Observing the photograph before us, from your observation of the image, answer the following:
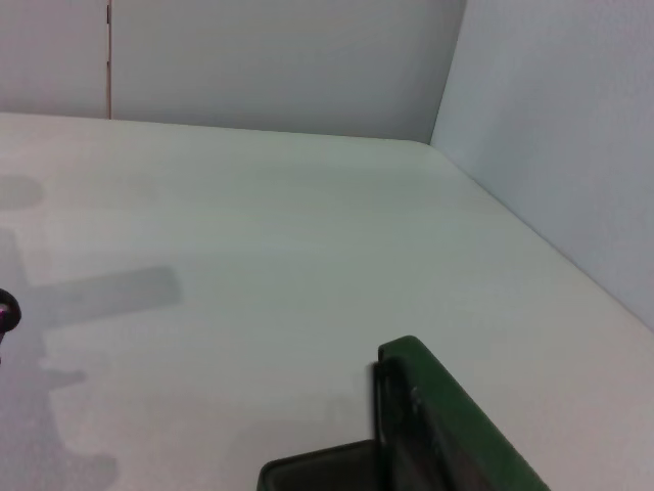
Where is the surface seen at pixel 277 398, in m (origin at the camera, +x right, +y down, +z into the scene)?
(-0.031, 0.084, 0.344)

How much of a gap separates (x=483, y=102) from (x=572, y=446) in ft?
1.502

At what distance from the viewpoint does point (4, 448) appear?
28.2 centimetres

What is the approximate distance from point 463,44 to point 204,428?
59.8 centimetres

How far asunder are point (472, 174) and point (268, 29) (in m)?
0.290

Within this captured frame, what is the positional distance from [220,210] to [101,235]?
10.5cm

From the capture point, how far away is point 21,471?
0.900ft

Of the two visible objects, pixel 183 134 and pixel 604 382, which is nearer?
pixel 604 382

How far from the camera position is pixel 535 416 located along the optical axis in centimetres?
37.8

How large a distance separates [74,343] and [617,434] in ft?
1.074

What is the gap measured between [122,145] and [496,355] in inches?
15.65

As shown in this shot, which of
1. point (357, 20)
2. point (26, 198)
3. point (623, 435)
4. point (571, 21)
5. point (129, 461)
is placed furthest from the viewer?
point (357, 20)

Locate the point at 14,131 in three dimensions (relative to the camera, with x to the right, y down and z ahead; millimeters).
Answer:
(-295, -107, 579)

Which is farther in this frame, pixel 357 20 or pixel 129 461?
pixel 357 20

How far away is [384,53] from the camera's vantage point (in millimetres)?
755

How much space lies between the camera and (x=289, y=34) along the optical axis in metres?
0.702

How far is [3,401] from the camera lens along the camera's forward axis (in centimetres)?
30.5

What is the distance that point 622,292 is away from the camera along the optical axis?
1.742ft

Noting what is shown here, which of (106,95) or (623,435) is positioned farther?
(106,95)

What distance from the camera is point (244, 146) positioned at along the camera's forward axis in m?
0.665

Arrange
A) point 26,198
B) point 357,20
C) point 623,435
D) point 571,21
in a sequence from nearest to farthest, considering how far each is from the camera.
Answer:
point 623,435 < point 26,198 < point 571,21 < point 357,20

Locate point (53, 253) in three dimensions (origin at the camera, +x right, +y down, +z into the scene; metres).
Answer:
(-0.189, 0.004, 0.421)

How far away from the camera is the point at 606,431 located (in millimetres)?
384
